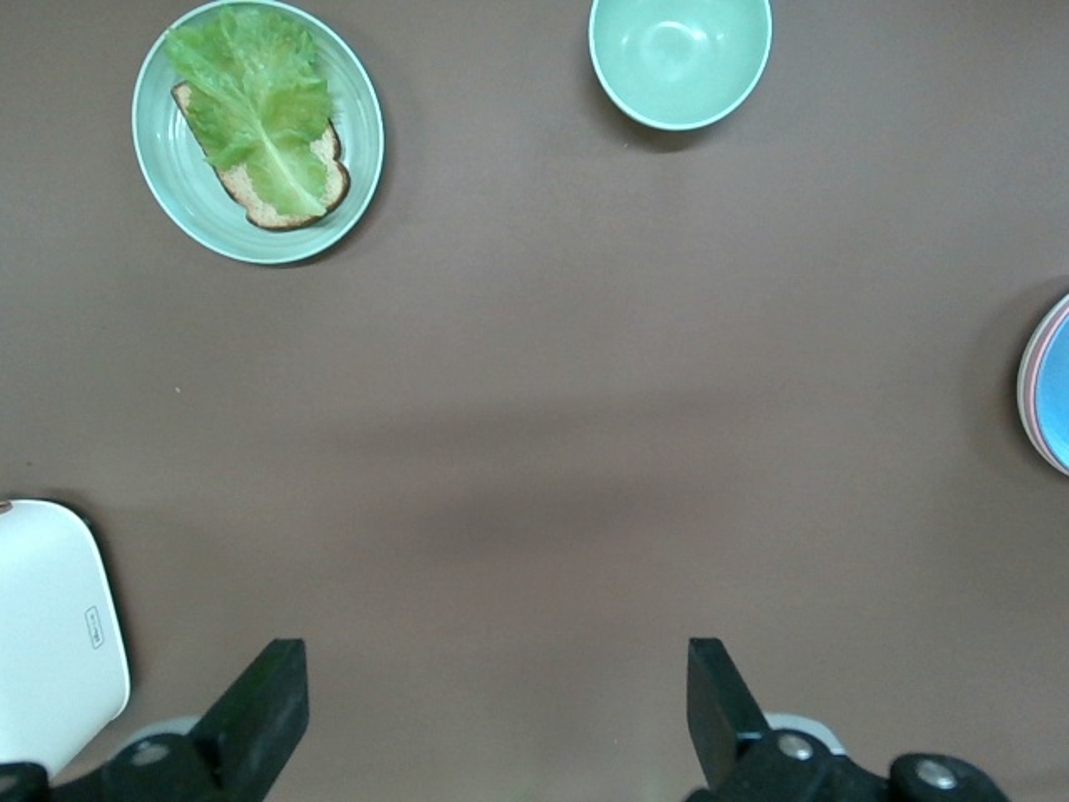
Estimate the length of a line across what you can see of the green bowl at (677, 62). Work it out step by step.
True span ≈ 13.0 cm
Edge pixels: (593, 65), (764, 65)
Span in the image = 764 - 593 = 171 px
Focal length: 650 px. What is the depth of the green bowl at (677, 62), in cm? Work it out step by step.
Depth = focal length · true span / span in the image = 650 · 13.0 / 171 = 49.4 cm
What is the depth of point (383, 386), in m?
0.575
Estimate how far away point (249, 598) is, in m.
0.618
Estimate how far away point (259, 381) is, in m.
0.575
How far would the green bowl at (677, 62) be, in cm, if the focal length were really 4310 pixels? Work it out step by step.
Depth = focal length · true span / span in the image = 4310 · 13.0 / 171 = 327.7 cm
